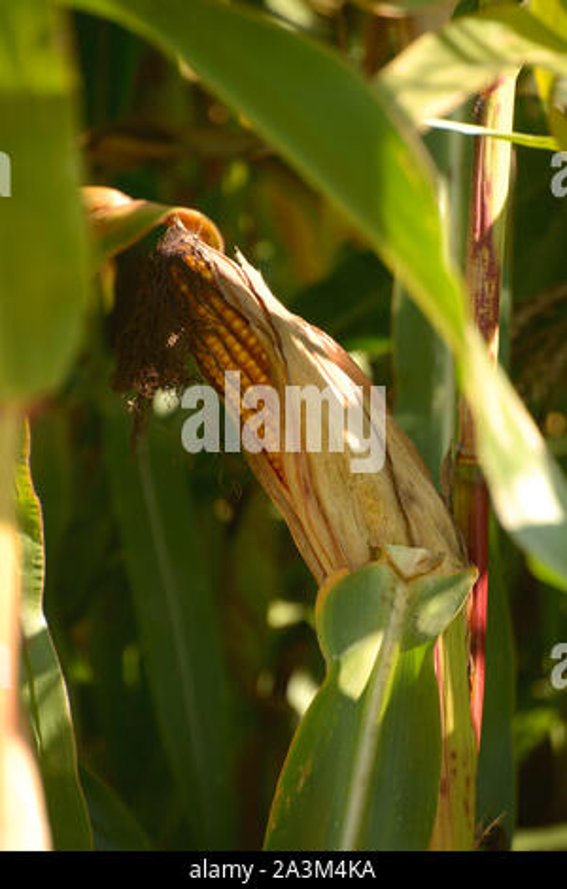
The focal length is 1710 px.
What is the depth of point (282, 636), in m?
1.204
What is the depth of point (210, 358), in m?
0.675
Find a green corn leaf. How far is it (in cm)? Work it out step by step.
Pixel: (176, 619)
Opposite edges: (120, 403), (218, 846)
Apparent span = sqrt((218 - 120)^2 + (846 - 403)^2) = 454 px
True span: about 26.2 cm
Depth = focal length * true span / apparent span = 1710 * 26.2 / 454 = 98.7 cm
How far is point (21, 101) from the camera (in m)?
0.490
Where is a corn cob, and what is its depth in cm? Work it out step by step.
Pixel: (280, 362)
Opposite edges: (167, 233), (439, 570)
Apparent span = sqrt((439 - 167)^2 + (570 - 233)^2) = 433 px
True span: about 16.9 cm
Depth = focal length * true span / apparent span = 1710 * 16.9 / 433 = 66.7 cm
